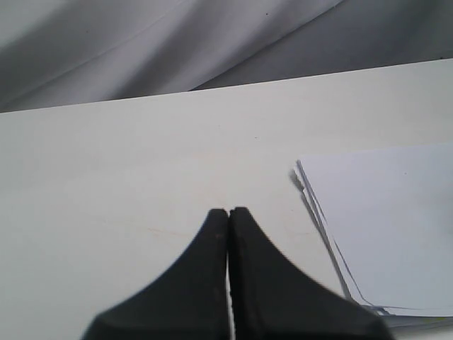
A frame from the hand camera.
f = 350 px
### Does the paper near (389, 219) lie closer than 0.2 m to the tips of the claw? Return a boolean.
false

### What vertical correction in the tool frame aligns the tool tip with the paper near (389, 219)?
0.113 m down

